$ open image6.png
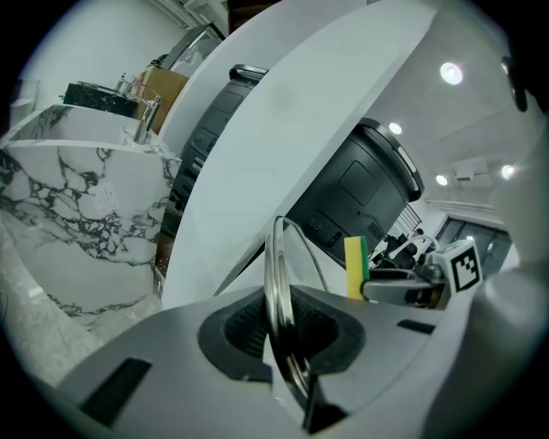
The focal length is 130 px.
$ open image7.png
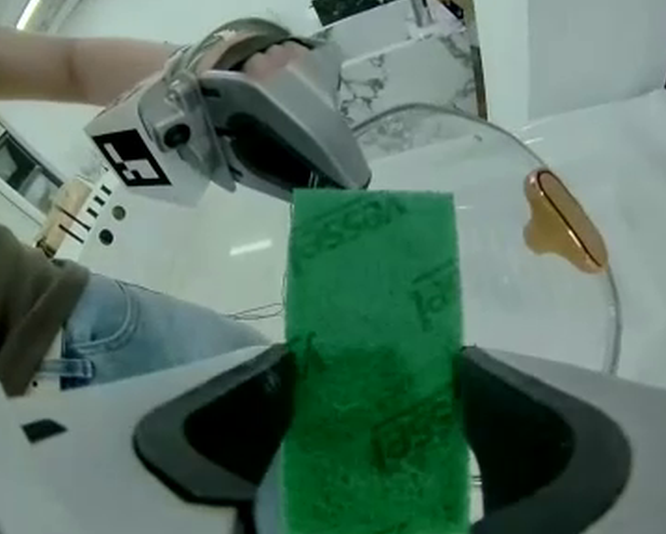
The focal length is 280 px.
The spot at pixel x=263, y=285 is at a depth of 63 inches.
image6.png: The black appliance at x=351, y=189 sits 19 inches from the camera.
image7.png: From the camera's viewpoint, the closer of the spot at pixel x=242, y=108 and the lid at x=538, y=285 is the spot at pixel x=242, y=108.
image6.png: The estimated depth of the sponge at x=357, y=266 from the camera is 6 inches.
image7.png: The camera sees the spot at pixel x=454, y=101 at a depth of 22 inches.
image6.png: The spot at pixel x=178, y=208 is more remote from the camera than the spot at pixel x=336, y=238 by 5 inches.
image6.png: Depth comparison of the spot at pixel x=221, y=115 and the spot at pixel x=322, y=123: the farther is the spot at pixel x=221, y=115.
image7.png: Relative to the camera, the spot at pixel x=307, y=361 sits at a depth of 4 inches.
